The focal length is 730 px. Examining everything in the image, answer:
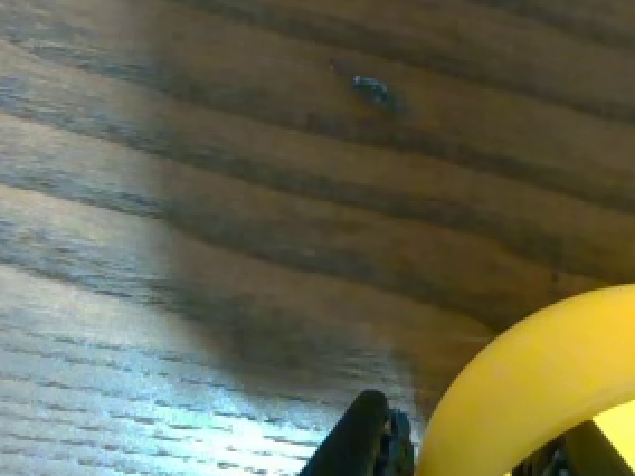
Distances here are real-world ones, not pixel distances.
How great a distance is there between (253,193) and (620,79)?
56 mm

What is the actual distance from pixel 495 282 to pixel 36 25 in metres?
0.073

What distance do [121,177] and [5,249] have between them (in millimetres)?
20

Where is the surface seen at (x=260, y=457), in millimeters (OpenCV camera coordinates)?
(-8, 34, 121)

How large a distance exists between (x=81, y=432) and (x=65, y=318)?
0.018 m

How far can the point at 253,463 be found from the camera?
4.77 inches

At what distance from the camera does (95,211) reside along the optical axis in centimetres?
11.1

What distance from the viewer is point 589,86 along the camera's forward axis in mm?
99

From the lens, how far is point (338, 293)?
4.39 inches

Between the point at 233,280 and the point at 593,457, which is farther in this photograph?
the point at 233,280

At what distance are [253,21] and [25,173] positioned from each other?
3.9 cm

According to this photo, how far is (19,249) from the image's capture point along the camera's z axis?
11.4 centimetres

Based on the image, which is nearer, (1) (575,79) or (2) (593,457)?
(2) (593,457)

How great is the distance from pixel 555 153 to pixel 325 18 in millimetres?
38

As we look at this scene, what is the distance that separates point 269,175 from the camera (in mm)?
107

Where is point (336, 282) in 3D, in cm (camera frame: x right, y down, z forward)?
(0.3, 0.7, 11.1)

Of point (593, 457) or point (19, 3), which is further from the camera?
point (19, 3)

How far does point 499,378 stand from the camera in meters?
0.091

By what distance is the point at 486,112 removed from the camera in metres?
0.102

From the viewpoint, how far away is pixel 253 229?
11.0 cm

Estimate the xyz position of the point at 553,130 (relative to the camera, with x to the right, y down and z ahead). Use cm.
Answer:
(3.4, -1.6, 10.1)
